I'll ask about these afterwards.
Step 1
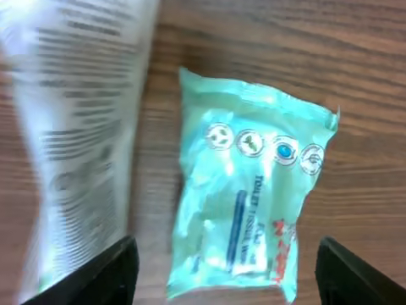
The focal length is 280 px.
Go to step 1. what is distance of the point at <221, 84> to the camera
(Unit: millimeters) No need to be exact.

128 mm

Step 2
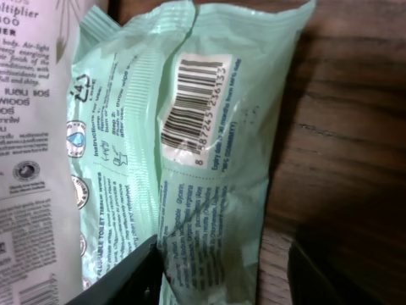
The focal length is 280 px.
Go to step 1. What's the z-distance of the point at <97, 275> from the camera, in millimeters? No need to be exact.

70 mm

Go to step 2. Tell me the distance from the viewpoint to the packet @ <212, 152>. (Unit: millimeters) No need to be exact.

77 mm

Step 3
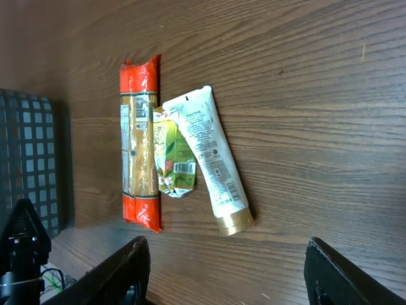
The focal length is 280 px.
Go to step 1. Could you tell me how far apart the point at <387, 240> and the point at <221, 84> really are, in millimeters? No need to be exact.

169 mm

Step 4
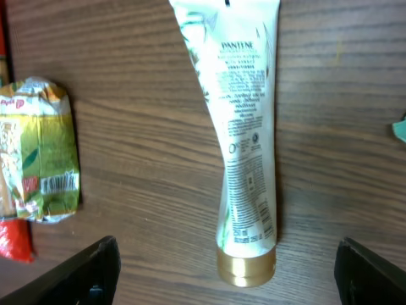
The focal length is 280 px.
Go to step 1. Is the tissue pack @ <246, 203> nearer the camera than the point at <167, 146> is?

yes

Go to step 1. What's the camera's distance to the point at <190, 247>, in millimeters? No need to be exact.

144 mm

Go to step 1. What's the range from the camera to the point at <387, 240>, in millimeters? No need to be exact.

188 mm

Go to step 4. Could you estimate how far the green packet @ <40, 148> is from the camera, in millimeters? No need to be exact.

271 mm

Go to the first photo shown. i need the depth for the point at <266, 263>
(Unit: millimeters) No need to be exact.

144 mm

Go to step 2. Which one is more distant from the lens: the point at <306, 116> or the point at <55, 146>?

the point at <55, 146>

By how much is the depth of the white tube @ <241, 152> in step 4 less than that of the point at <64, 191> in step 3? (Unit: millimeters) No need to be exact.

530 mm

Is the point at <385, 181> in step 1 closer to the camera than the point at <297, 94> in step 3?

yes

